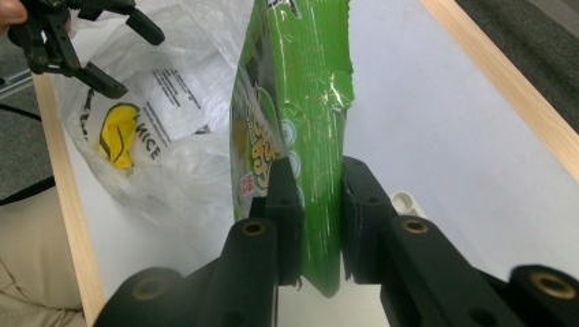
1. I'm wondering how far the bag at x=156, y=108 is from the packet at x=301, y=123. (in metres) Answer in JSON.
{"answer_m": 0.334}
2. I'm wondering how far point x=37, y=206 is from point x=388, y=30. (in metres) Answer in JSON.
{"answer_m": 0.562}
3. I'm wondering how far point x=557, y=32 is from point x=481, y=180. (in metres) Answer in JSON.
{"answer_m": 1.362}
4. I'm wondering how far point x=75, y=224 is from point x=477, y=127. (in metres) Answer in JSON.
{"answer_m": 0.479}
